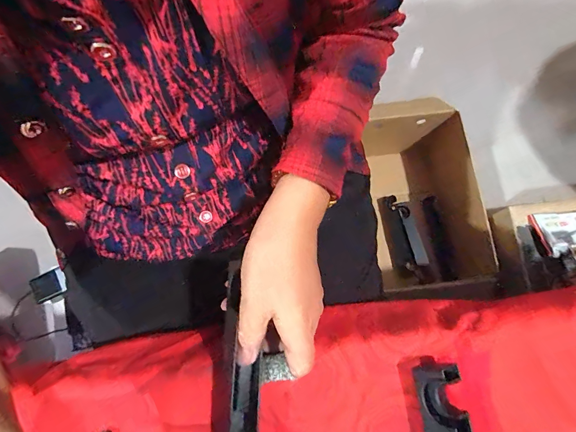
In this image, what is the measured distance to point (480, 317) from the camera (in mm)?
319

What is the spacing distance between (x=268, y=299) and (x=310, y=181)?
0.092 m

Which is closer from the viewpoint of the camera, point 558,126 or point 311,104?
point 311,104

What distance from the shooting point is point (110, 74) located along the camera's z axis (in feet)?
0.681

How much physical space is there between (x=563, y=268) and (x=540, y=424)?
42.1 centimetres

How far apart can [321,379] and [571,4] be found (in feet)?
4.861

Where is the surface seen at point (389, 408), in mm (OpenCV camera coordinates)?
(87, 164, 290)

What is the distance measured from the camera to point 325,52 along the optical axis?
0.283m

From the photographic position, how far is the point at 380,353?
30.1 centimetres

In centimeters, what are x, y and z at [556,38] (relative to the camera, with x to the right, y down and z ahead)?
(94.4, -62.4, 117.0)

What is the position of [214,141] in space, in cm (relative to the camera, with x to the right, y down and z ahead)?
(-6.0, -6.1, 28.5)

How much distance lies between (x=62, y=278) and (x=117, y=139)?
0.594 metres

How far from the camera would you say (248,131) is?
0.975 ft

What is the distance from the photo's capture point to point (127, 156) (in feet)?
0.935

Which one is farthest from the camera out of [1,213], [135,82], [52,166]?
[1,213]

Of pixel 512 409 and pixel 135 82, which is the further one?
pixel 512 409

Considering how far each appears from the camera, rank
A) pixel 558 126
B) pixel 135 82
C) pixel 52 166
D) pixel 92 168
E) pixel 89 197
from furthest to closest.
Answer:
pixel 558 126, pixel 89 197, pixel 92 168, pixel 52 166, pixel 135 82

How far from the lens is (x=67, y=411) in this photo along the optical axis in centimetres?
30.4

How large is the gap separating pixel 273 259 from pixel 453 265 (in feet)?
2.069

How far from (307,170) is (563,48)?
1422 mm

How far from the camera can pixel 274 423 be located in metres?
0.292

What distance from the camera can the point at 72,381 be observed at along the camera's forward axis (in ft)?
1.028

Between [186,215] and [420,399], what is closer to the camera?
[420,399]
